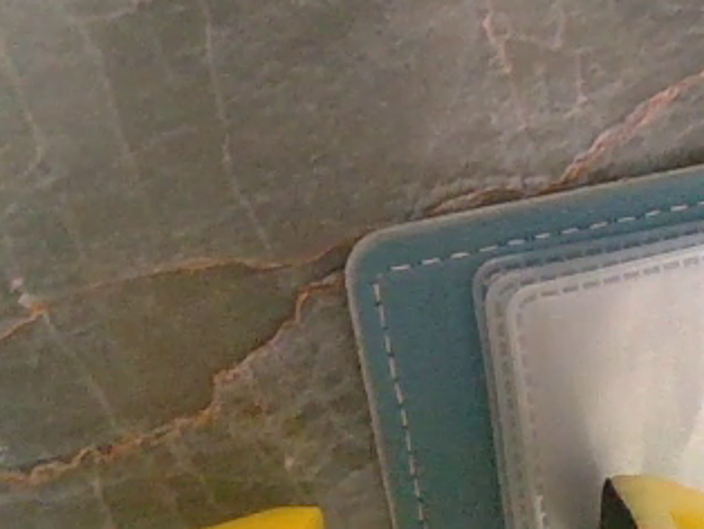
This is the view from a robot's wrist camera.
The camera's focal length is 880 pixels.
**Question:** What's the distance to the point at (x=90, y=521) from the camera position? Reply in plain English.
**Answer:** Relative to the camera, the point at (x=90, y=521) sits at a depth of 0.098 m.

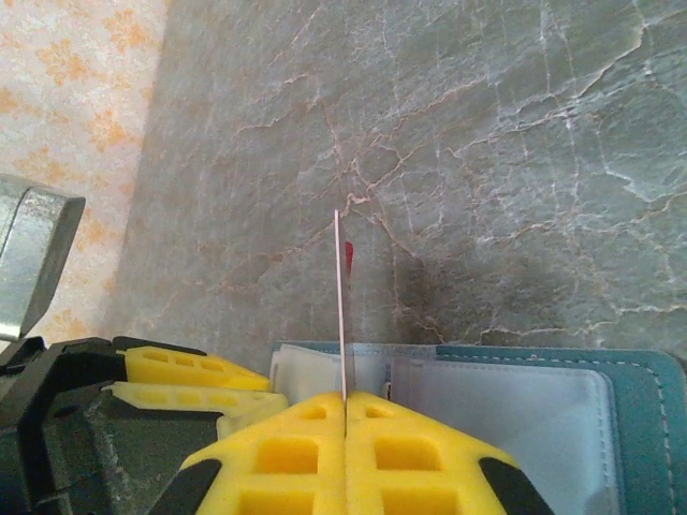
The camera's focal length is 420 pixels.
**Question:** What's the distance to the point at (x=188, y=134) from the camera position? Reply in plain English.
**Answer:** Relative to the camera, the point at (x=188, y=134) sits at a depth of 0.370 m.

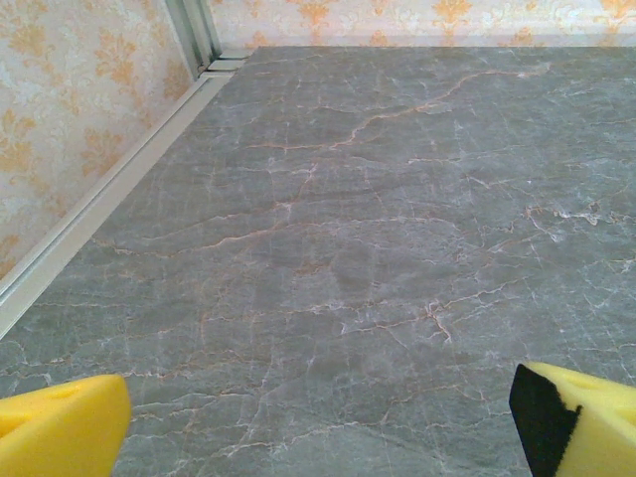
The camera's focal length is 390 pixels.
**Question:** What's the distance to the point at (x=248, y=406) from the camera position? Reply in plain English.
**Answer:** Relative to the camera, the point at (x=248, y=406) sits at a depth of 0.171 m.

